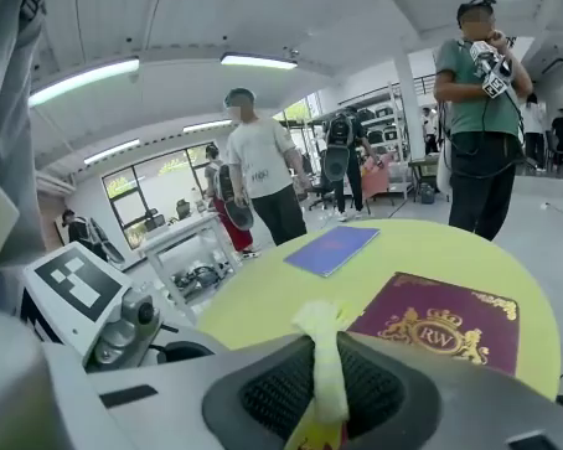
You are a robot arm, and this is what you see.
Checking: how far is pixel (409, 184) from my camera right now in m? 2.945 m
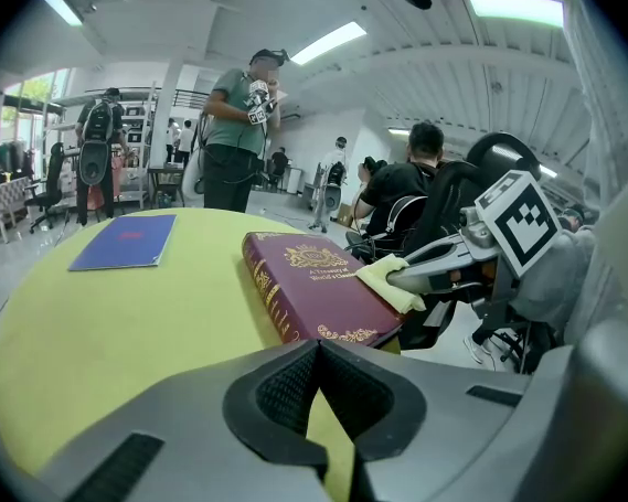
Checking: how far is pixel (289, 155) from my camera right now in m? 5.009 m
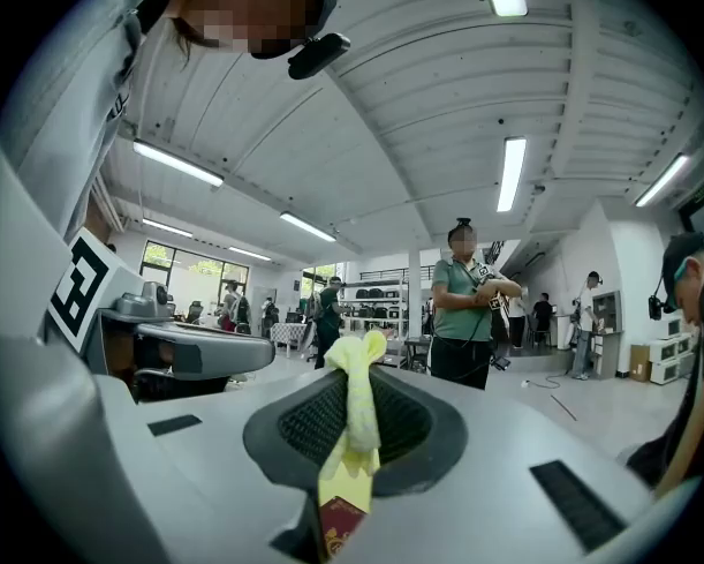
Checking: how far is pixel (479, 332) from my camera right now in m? 0.876 m
